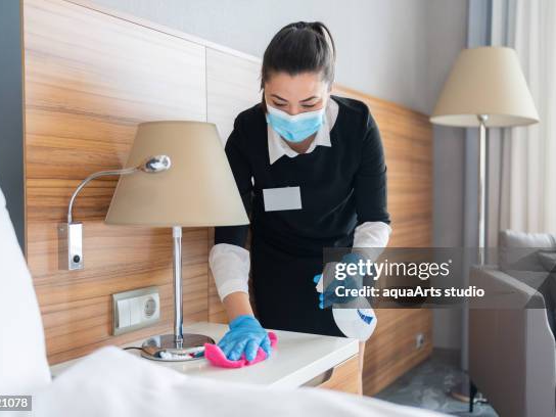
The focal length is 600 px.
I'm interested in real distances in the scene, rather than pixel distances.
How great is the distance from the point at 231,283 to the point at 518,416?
1139mm

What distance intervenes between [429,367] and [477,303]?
982 mm

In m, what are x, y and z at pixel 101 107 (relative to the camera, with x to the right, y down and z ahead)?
(-0.41, -0.24, 1.40)

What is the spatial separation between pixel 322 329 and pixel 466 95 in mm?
1688

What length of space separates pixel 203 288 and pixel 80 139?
604 mm

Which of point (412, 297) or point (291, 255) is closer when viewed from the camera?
point (291, 255)

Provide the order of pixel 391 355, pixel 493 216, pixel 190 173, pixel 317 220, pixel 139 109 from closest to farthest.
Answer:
pixel 190 173, pixel 139 109, pixel 317 220, pixel 391 355, pixel 493 216

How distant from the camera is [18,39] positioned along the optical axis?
3.90ft

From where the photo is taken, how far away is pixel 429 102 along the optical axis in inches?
148

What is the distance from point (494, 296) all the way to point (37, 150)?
1.77 meters

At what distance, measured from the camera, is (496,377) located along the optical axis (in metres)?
2.25

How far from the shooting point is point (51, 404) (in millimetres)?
647

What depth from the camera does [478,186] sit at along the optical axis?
126 inches

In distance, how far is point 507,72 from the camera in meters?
2.96

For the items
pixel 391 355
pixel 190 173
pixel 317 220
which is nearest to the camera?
pixel 190 173

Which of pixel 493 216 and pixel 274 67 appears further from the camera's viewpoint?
pixel 493 216

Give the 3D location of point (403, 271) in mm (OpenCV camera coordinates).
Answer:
(658, 331, 3163)

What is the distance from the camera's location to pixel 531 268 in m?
2.45

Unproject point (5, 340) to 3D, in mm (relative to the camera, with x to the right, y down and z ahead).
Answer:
(-359, 175, 783)

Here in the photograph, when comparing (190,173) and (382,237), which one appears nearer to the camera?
(190,173)

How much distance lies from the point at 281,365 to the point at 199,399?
62 cm

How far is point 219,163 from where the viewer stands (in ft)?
4.33

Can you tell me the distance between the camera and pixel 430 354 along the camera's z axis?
3.66 meters
